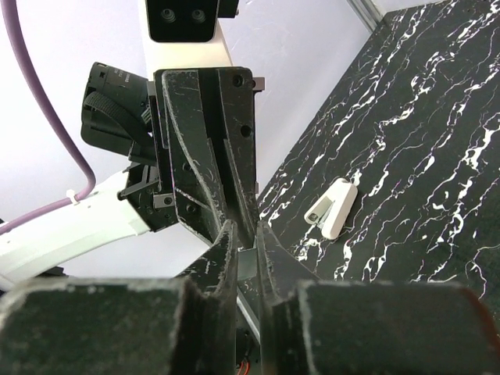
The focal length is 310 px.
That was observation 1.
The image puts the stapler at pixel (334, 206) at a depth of 535 mm.
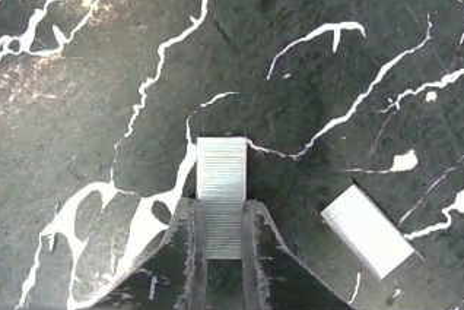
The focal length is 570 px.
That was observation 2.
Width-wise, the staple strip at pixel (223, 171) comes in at 13 mm.
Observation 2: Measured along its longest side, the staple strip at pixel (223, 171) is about 32 mm.
